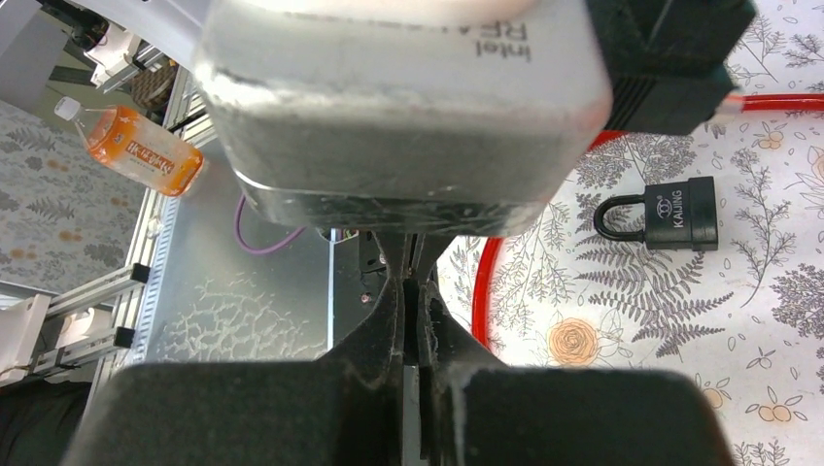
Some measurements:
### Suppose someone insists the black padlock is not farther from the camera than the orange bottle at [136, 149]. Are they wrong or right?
Right

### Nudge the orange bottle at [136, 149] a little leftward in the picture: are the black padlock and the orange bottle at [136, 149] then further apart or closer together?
Further apart

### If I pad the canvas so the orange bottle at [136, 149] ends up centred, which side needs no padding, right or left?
Right

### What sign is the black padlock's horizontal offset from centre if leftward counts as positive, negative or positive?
Negative

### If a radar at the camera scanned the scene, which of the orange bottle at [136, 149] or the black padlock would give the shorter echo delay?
The black padlock

